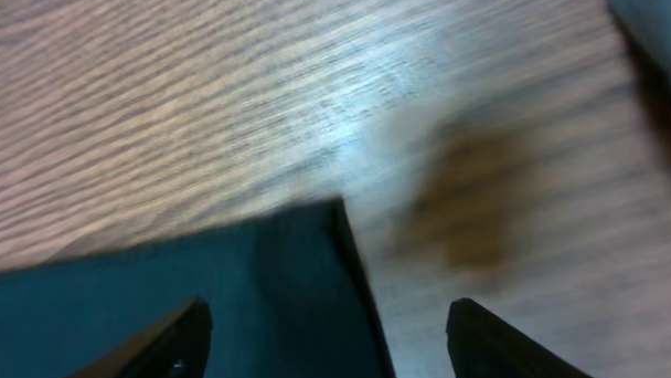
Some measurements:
What's the distance to the spot at [459, 6] from the camera position? Measure in centimeters. Reply in plain English.
Answer: The photo places the spot at [459, 6] at a depth of 10.3 cm.
Camera distance of the spot at [444, 9]? Measure in centimeters. Reply in plain English.
Answer: In this image, the depth of the spot at [444, 9] is roughly 10.4 cm.
How far from the spot at [514, 48] is the spot at [170, 128]? Measure in centimeters. Reply in plain English.
Answer: The distance separating the spot at [170, 128] and the spot at [514, 48] is roughly 11.5 cm.
i need the depth for the spot at [123, 30]
Measure in centimeters. Reply in plain English.
Answer: Relative to the camera, the spot at [123, 30] sits at a depth of 12.6 cm.
how far is it the spot at [459, 6] to the spot at [123, 30]
Measure in centimeters. Reply in plain English.
Answer: The actual distance between the spot at [459, 6] and the spot at [123, 30] is close to 11.5 cm.
How far do you reckon the spot at [444, 9] is from the spot at [66, 300]? Measure in centimeters. Reply in plain English.
Answer: A straight line from the spot at [444, 9] to the spot at [66, 300] would be 18.4 cm long.
